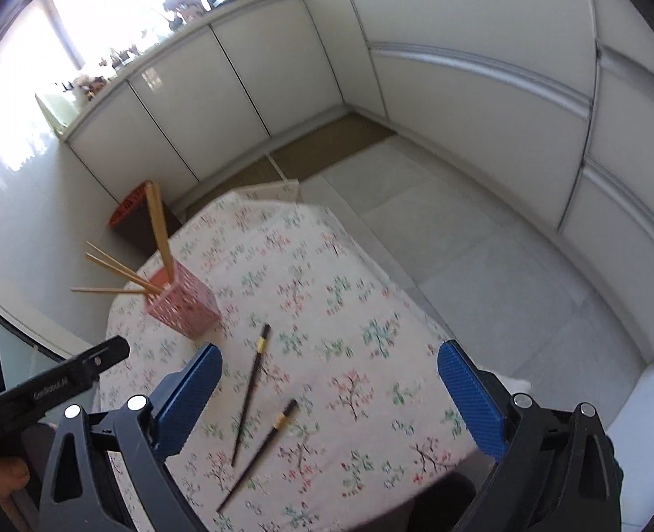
Say the depth of the spot at pixel column 430, row 437. [centimeters] Number only.
21.3
Quick one: depth of the spot at pixel column 431, row 423 (centimeters)? Number only.
22.1
distance from camera to the spot at pixel column 374, row 59 (centimeters)? Number only.
70.2
Q: distance between the spot at pixel column 374, row 59 and the spot at pixel column 476, row 276 (centimeters)? Number only.
76.0
Tell me the distance from the viewpoint to the spot at pixel column 493, row 395. [centimeters] Number only.
6.7
What distance separates the spot at pixel column 212, row 298 from the spot at pixel column 281, row 219 (centimeters)? Number only.
18.4
Quick check: how far is the spot at pixel column 430, row 437 from the spot at pixel column 493, row 395 (centimeters)? Number only.
19.9
Depth of the spot at pixel column 212, row 298 from the viewer (centimeters)? Number only.
41.2
